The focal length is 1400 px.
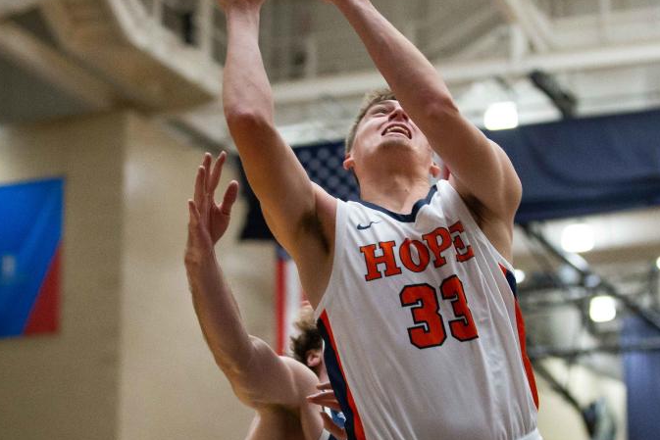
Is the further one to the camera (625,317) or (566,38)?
(625,317)

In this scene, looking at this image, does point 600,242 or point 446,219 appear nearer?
point 446,219

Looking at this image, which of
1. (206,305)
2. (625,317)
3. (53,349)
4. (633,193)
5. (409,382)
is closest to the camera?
(409,382)

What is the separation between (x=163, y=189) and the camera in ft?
66.8

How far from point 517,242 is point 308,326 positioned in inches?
643

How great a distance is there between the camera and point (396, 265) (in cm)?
373

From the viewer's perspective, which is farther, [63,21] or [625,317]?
[625,317]

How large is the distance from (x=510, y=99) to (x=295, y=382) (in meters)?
14.6

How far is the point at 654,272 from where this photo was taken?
20705 mm

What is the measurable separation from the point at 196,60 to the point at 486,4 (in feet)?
13.9

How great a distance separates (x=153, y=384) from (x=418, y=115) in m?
16.2

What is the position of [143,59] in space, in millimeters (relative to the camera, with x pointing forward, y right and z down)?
(18667, -2432, -2103)

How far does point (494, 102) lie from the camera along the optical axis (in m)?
19.3

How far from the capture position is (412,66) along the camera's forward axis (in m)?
3.66

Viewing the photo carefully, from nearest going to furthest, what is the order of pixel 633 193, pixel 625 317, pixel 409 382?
pixel 409 382
pixel 633 193
pixel 625 317

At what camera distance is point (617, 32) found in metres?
18.9

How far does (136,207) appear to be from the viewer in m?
19.8

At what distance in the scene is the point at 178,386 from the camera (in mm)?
19884

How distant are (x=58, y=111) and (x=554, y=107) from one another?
7353mm

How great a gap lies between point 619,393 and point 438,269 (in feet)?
88.7

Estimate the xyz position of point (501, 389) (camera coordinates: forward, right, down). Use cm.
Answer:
(368, 45, 45)

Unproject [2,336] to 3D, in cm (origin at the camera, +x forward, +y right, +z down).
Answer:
(1979, -454, 163)

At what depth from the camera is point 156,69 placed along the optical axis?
1911 centimetres
